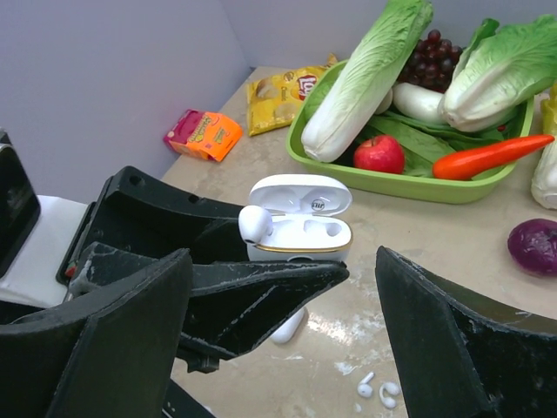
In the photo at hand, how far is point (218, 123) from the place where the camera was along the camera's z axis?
2.466ft

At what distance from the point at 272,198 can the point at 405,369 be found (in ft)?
0.32

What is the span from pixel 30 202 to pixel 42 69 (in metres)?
0.57

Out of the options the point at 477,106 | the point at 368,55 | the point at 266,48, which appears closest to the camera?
the point at 477,106

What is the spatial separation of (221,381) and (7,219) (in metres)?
0.42

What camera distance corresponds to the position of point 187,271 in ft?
0.47

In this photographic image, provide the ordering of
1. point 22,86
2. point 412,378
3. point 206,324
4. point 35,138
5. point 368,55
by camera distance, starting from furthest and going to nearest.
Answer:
1. point 35,138
2. point 22,86
3. point 368,55
4. point 206,324
5. point 412,378

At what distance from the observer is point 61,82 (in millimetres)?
601

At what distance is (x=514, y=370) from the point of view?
5.8cm

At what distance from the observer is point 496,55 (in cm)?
45.8

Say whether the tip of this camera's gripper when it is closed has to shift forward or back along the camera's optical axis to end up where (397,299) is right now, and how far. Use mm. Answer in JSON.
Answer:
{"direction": "back", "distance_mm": 31}

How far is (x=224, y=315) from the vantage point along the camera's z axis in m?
0.17

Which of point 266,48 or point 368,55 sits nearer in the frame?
point 368,55

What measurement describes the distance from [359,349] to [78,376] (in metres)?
0.43

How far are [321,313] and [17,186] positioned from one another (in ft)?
1.36

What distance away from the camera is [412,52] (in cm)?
54.8

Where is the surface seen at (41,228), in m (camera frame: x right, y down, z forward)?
(-0.112, 0.007, 0.155)

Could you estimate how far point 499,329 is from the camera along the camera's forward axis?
62 millimetres

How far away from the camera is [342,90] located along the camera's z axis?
19.98 inches

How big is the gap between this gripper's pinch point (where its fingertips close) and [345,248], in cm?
3.8

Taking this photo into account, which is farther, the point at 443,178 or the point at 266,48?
the point at 266,48

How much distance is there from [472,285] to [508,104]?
9.68 inches

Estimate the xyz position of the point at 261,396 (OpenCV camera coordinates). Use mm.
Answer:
(-32, 242, 451)

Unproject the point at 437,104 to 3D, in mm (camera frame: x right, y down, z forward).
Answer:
(238, -172, 532)

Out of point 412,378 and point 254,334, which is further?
point 254,334

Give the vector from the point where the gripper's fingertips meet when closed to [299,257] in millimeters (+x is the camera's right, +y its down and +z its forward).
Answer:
(9, 3, 20)

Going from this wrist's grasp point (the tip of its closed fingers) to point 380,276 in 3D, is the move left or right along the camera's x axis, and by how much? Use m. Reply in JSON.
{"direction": "right", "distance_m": 0.040}
